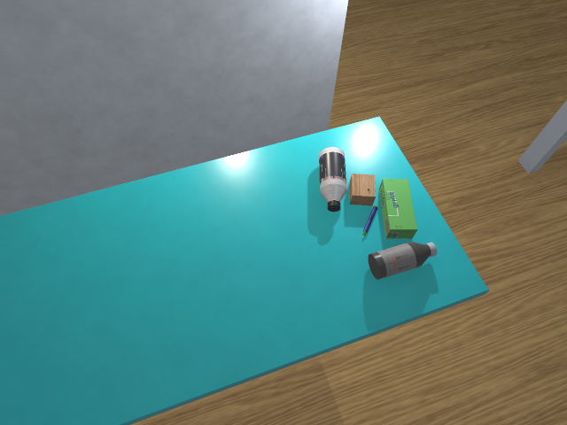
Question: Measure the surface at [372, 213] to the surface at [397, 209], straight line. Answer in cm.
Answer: 6

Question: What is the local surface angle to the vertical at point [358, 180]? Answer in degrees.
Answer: 90

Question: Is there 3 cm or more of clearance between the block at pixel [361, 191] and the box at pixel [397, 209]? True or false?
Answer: False.

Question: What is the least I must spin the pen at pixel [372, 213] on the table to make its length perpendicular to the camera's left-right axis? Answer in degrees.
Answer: 24

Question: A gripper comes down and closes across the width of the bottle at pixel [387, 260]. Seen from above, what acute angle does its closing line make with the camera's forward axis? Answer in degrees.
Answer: 18

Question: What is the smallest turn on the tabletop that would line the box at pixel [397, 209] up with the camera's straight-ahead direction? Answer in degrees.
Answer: 1

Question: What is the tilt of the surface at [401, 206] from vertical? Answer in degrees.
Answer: 90

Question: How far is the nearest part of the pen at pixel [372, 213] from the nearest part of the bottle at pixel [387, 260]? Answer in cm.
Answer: 5

